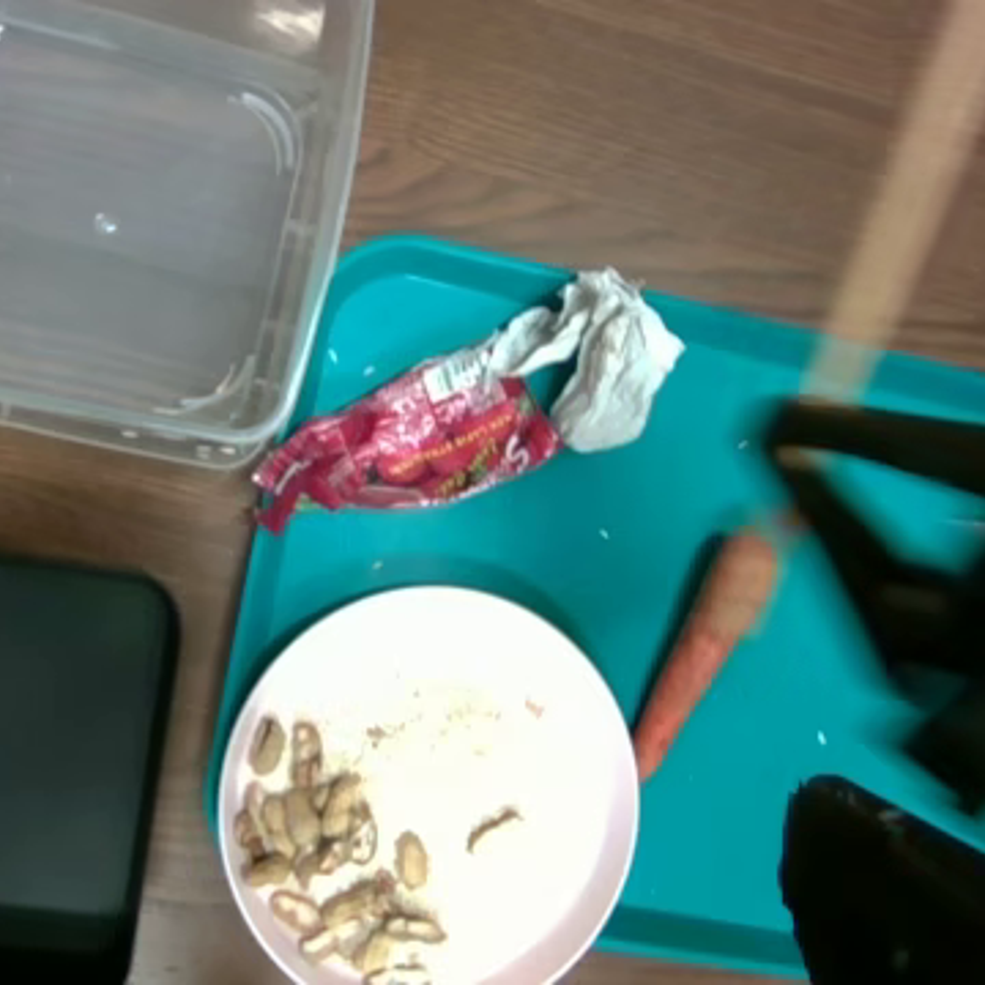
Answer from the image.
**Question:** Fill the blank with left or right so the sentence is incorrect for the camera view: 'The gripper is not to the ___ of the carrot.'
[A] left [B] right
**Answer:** A

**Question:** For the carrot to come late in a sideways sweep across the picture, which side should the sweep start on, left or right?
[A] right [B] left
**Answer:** B

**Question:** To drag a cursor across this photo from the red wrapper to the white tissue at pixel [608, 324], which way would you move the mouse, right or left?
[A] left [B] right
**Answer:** B

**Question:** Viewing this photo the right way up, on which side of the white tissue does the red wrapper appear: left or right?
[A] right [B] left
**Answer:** B

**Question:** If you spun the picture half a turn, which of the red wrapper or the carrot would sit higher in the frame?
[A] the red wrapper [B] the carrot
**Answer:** B

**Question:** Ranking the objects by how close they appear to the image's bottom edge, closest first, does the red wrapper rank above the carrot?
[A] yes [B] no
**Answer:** B

